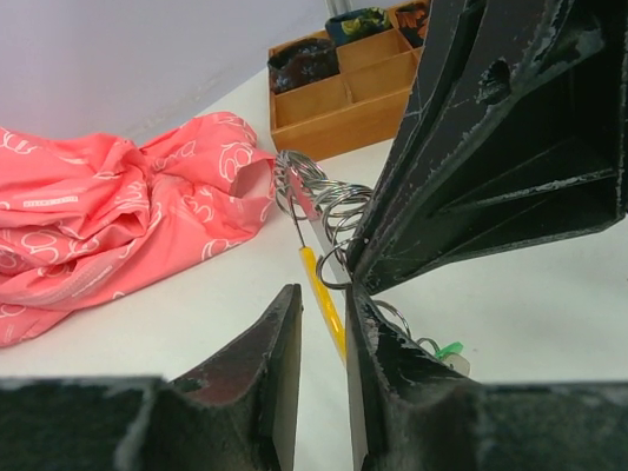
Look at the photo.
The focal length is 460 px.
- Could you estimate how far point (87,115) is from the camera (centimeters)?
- 60.4 centimeters
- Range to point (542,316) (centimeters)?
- 28.2 centimeters
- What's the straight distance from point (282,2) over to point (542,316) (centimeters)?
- 67.2 centimeters
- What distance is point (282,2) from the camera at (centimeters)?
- 75.6 centimeters
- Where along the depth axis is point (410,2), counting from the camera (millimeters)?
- 552 millimeters
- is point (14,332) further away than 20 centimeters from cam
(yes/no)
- Yes
